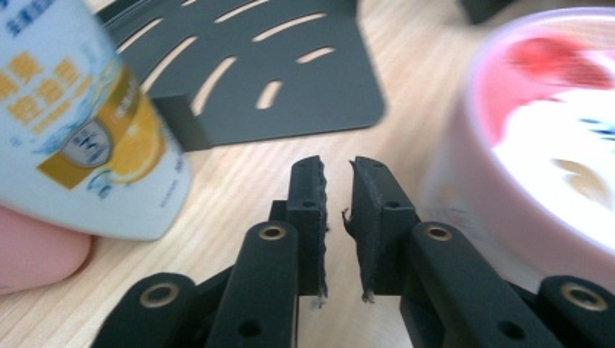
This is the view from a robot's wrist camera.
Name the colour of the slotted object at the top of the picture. Dark grey
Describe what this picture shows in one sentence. A black two-fingered gripper points at a light wood-grain surface holding a pale container with a lemon picture on its label, a dark slotted piece and a blurry pink round container.
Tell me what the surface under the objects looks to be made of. Light wood or wood-look laminate
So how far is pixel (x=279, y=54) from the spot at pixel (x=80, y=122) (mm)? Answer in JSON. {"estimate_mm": 143}
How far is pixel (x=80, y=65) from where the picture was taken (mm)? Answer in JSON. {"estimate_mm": 91}
